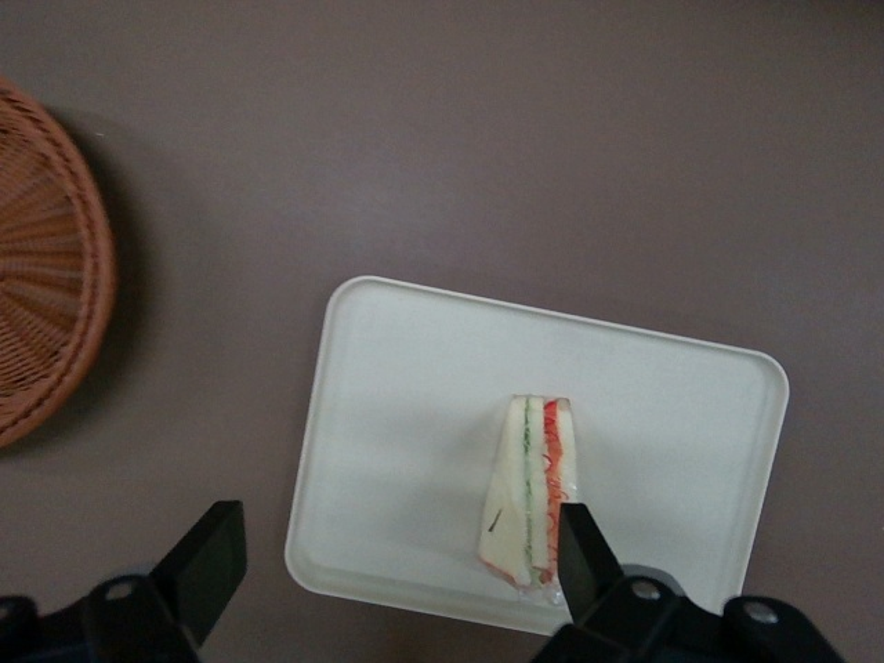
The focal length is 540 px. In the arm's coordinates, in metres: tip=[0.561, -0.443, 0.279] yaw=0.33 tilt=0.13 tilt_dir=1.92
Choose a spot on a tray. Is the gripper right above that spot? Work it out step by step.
Tray: at (415, 401)
Going straight down, the gripper lands at: (430, 390)
Error right in the image ≈ -0.013 m
Error up in the image ≈ -0.008 m
Image right, in the arm's axes = (cos(yaw), sin(yaw)) = (cos(0.33), sin(0.33)) = (0.946, 0.324)
Image up, in the arm's axes = (-sin(yaw), cos(yaw)) = (-0.324, 0.946)
Move = error right * image right + error up * image up = -0.013 * (0.946, 0.324) + (-0.008) * (-0.324, 0.946) = (-0.010, -0.012) m
Goal = tip + move = (0.561, -0.443) + (-0.010, -0.012) = (0.551, -0.455) m
Distance to move = sqrt((-0.010)^2 + (-0.012)^2) = 0.016 m
Lined up (within 0.02 m)? 0.016 < 0.02, so yes
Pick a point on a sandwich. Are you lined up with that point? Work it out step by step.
Sandwich: at (528, 484)
Going straight down, the gripper lands at: (430, 390)
Error right in the image ≈ 0.074 m
Error up in the image ≈ -0.068 m
Image right, in the arm's axes = (cos(yaw), sin(yaw)) = (cos(0.33), sin(0.33)) = (0.946, 0.324)
Image up, in the arm's axes = (-sin(yaw), cos(yaw)) = (-0.324, 0.946)
Move = error right * image right + error up * image up = 0.074 * (0.946, 0.324) + (-0.068) * (-0.324, 0.946) = (0.092, -0.040) m
Goal = tip + move = (0.561, -0.443) + (0.092, -0.040) = (0.653, -0.483) m
Distance to move = sqrt(0.092^2 + (-0.040)^2) = 0.100 m
Lined up (within 0.02 m)? 0.100 >= 0.02, so no
